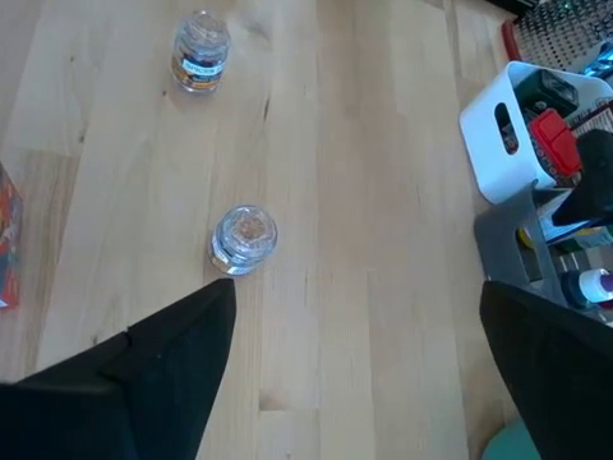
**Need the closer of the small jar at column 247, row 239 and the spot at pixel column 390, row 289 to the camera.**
the small jar at column 247, row 239

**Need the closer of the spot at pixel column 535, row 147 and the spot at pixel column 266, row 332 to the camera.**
the spot at pixel column 266, row 332

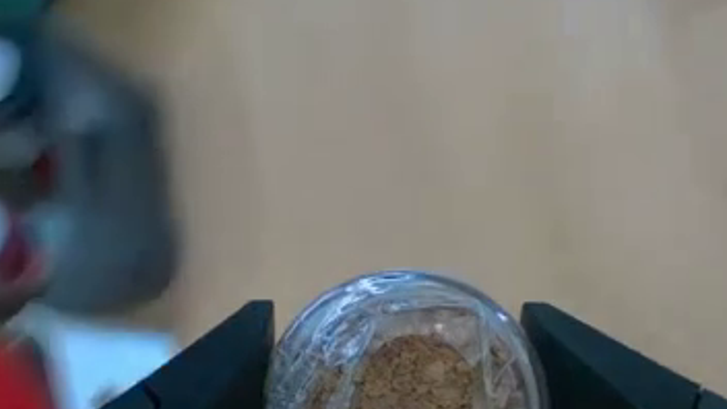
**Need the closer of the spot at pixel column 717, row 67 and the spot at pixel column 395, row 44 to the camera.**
the spot at pixel column 717, row 67

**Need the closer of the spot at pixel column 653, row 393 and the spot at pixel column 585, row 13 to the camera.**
the spot at pixel column 653, row 393

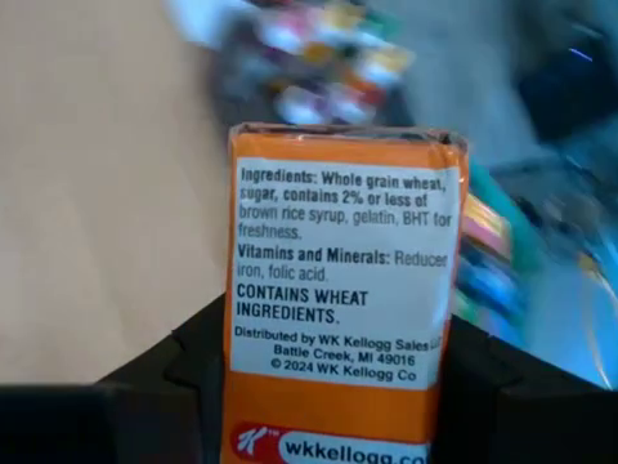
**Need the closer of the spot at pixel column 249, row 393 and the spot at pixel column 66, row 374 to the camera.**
the spot at pixel column 249, row 393

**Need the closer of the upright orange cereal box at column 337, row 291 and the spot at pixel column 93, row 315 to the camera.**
the upright orange cereal box at column 337, row 291

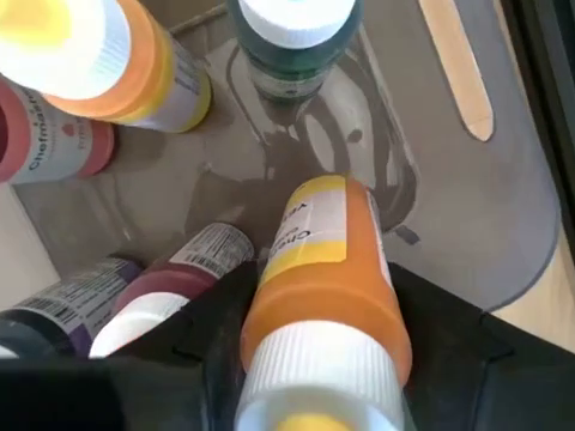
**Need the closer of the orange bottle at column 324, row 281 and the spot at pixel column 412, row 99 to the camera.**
the orange bottle at column 324, row 281

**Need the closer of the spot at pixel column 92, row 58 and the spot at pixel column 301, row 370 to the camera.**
the spot at pixel column 301, row 370

